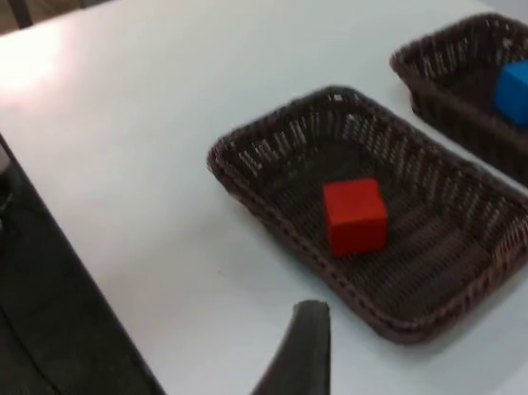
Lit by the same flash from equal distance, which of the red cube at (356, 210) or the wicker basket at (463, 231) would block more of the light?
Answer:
The wicker basket
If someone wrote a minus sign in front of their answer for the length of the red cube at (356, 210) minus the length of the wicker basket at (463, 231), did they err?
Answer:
No
